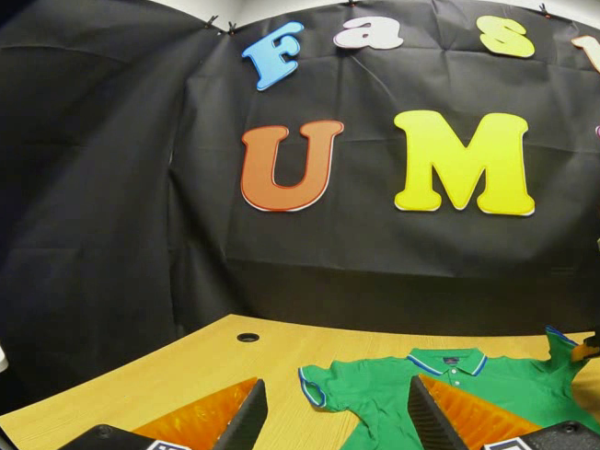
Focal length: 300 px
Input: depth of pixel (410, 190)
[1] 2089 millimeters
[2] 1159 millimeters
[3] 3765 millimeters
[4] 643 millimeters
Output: [4] 643 millimeters
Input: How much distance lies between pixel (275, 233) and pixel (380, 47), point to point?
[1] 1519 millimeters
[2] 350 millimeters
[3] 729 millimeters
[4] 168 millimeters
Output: [3] 729 millimeters
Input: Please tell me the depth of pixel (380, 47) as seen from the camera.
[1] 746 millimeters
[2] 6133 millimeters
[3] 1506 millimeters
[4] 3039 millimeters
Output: [1] 746 millimeters
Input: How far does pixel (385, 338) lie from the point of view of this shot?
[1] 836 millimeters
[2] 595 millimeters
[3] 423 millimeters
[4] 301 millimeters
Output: [2] 595 millimeters
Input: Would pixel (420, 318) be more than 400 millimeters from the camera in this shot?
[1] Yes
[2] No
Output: [1] Yes
